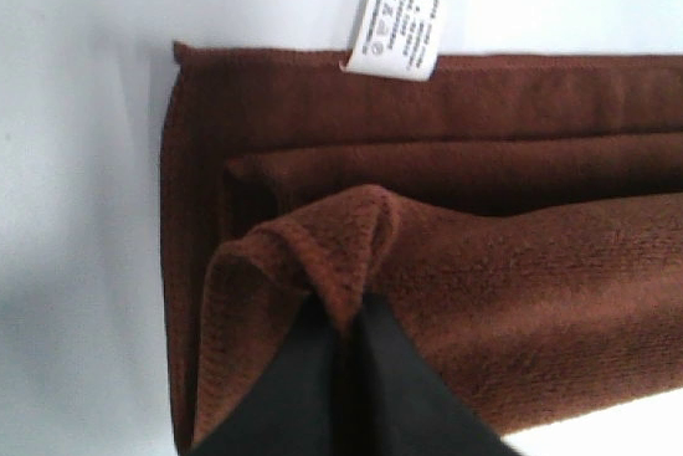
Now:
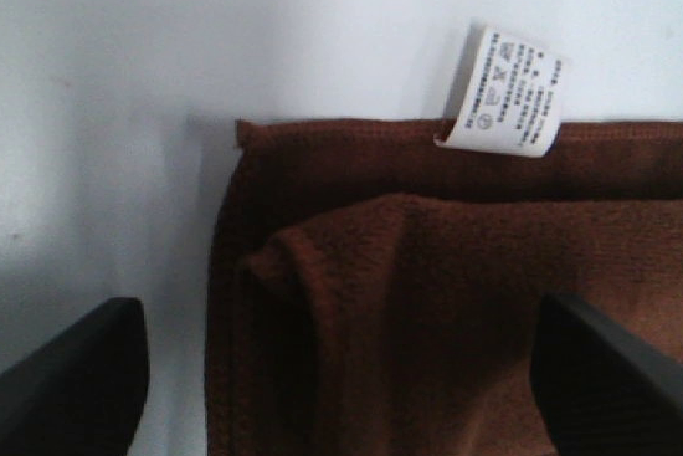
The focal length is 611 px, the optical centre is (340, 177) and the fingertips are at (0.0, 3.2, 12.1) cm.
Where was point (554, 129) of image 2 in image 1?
[434, 55]
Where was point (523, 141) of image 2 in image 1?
[410, 65]
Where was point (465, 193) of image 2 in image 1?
[370, 113]
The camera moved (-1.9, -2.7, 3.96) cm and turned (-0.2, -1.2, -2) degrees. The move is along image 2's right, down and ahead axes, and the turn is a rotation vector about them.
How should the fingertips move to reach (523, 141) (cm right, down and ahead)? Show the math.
Match in image 1: (410, 65)
Lens distortion: small
Without the rotation = (410, 65) rotated by (0.2, 1.2, 2) degrees = (427, 65)
Disparity in x = 427 - 523 = -96 px
Pixels from centre = 427 - 340 = 87 px
Depth = (focal length * move right - pixels from centre * move ahead) / disparity = (611 * (-1.9) - 87 * 3.96) / (-96) = (-1160.9 - 344.52) / (-96) = -1505.42 / (-96) = 15.7 cm
Right of the camera = (x - centre x) * depth / focal length = (523 - 340) * 15.7 / 611 = 4.7 cm
Down from the camera = (y - centre y) * depth / focal length = (141 - 177) * 15.7 / 611 = -0.9 cm
From the fingertips = (right, down, depth) - fingertips = (4.7, -0.9, 15.7) - (0.0, 3.2, 12.1) = (4.7, -4.1, 3.6) cm
Is that point where the fingertips would close? no
